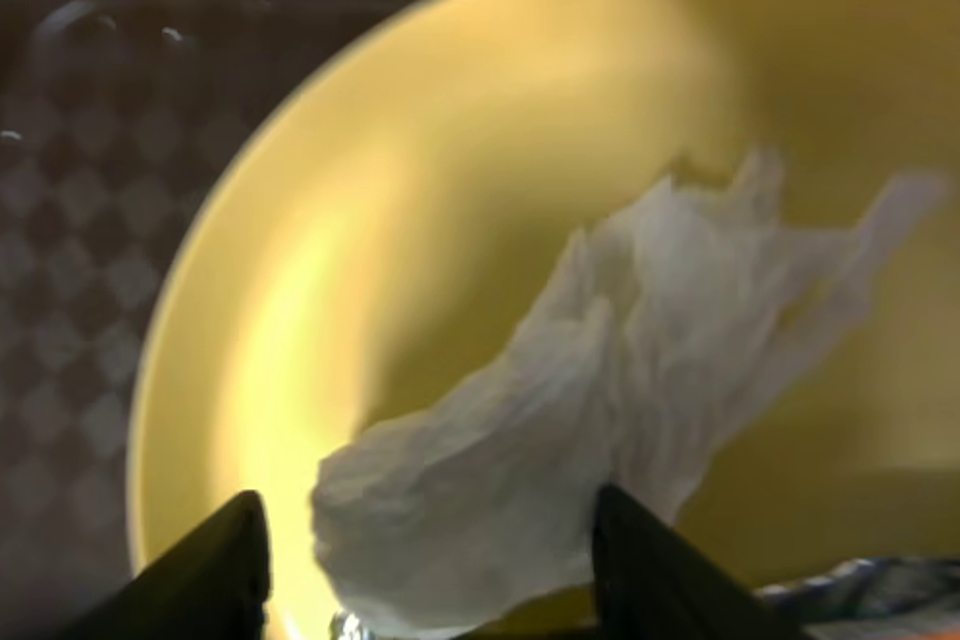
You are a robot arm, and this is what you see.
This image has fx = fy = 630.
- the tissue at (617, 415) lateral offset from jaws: right 3.5 cm
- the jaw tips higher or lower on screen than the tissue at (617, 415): lower
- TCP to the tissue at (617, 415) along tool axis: 2.2 cm
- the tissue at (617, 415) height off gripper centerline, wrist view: up 0.9 cm
